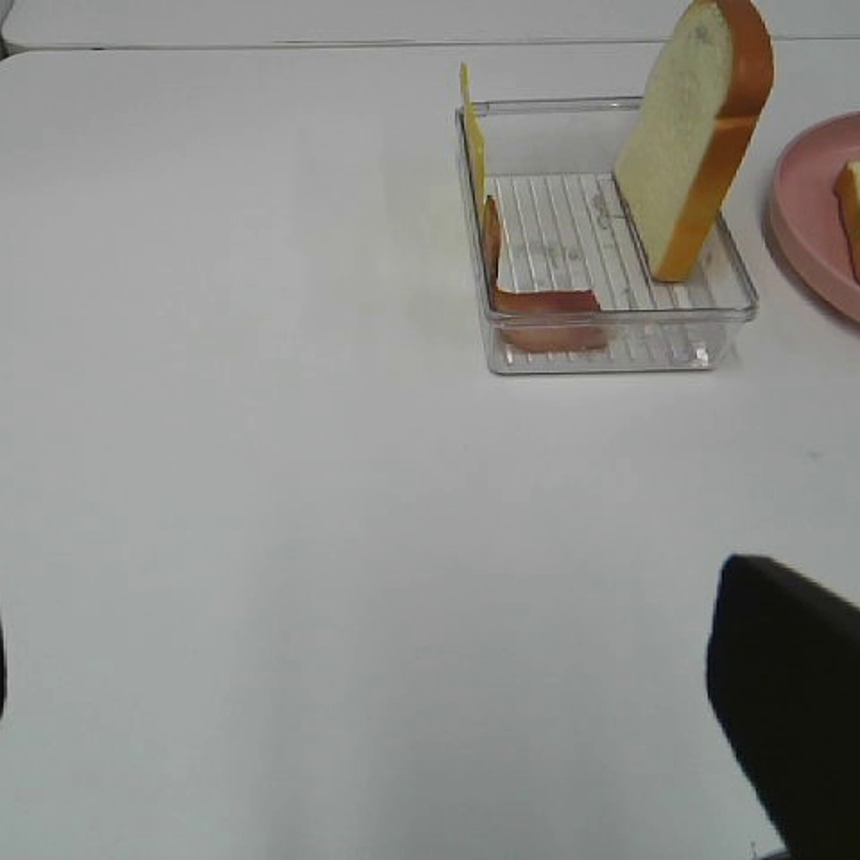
How far away is the top bread slice at x=710, y=79 from the hand's fingertips?
41.8 centimetres
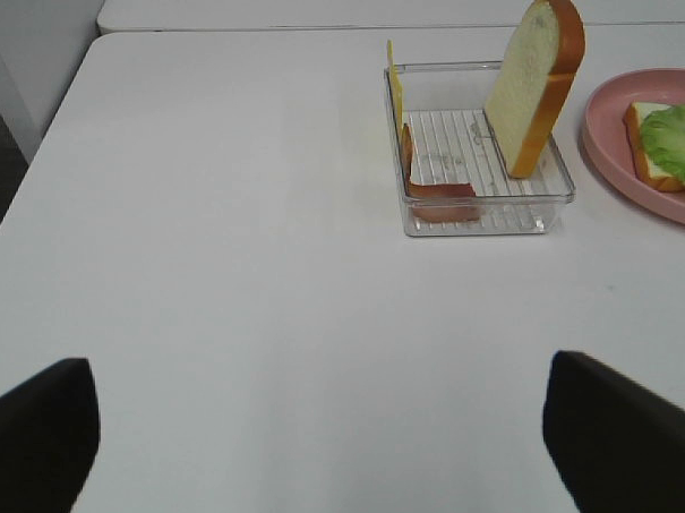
How far away is the top bread slice at x=545, y=50 from the hand's fingertips?
41.8 centimetres
